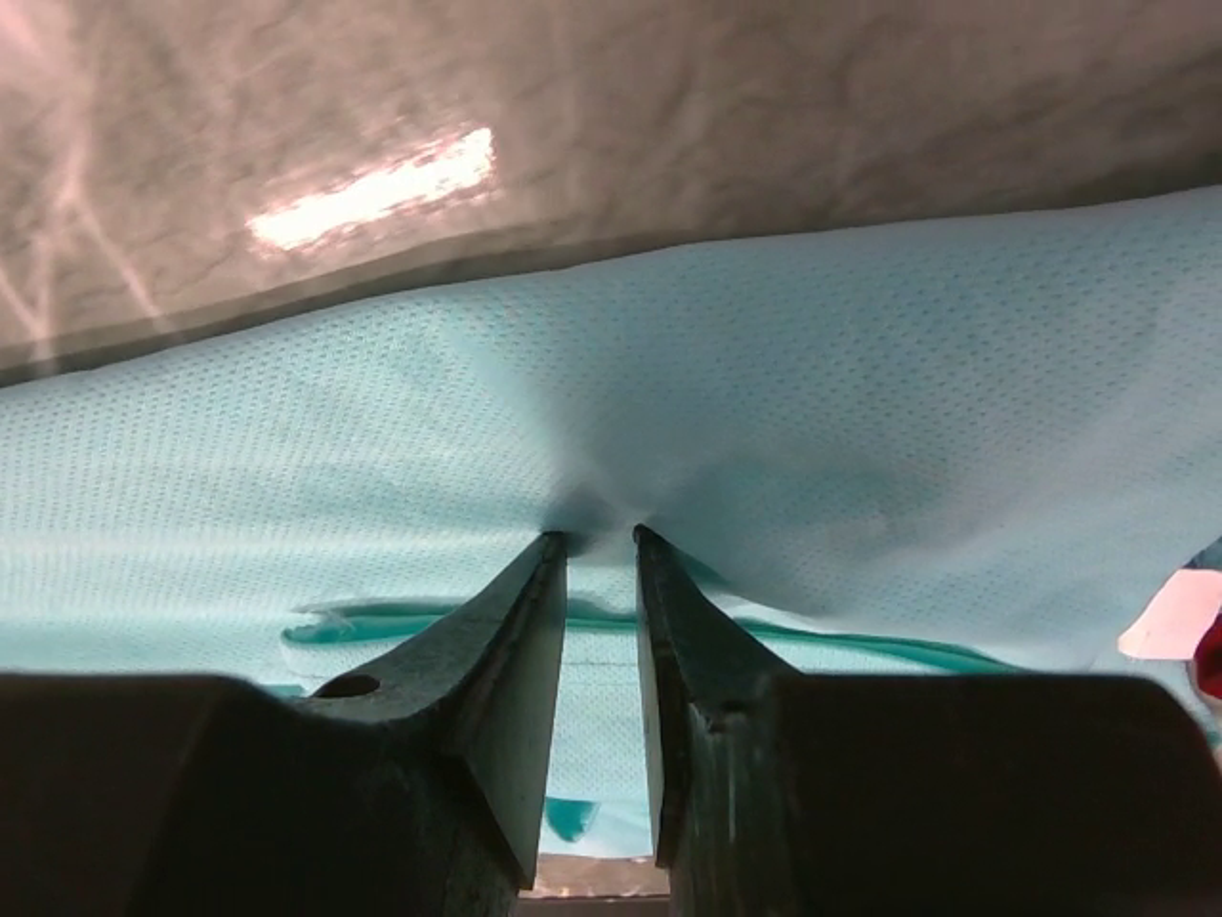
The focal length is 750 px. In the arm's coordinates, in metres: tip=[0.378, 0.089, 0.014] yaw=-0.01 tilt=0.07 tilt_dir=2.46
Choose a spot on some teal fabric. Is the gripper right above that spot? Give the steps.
Teal fabric: pixel (919, 434)
Going straight down, the gripper lands at: (599, 546)
Gap right in the picture ≈ 0.053 m
Gap up in the picture ≈ 0.037 m
Picture right, in the arm's axes = (cos(yaw), sin(yaw)) = (cos(-0.01), sin(-0.01)) = (1.000, -0.010)
Picture up, in the arm's axes = (-sin(yaw), cos(yaw)) = (0.010, 1.000)
Move = gap right · picture right + gap up · picture up = 0.053 · (1.000, -0.010) + 0.037 · (0.010, 1.000) = (0.053, 0.036) m
New position = tip + move = (0.378, 0.089) + (0.053, 0.036) = (0.431, 0.125) m
Length of the move = √(0.053² + 0.036²) = 0.064 m
Lined up (within 0.02 m)? 0.064 ≥ 0.02, so no
